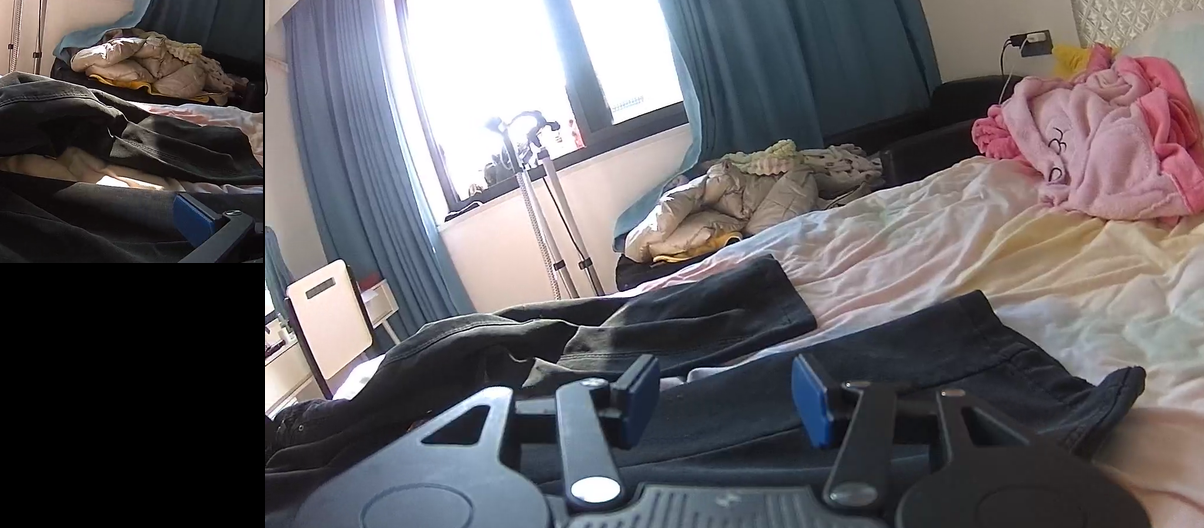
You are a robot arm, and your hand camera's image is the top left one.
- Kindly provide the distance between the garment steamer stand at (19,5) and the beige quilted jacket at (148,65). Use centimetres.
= 67.9
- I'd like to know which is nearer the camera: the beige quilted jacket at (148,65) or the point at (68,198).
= point at (68,198)
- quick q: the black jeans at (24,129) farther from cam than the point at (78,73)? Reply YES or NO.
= NO
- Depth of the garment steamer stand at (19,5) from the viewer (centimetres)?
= 125.9
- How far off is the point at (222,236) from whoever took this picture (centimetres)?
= 8.7
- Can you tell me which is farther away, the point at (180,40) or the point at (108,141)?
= point at (180,40)
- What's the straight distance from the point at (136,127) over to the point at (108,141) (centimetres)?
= 11.1
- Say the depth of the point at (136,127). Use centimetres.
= 56.4
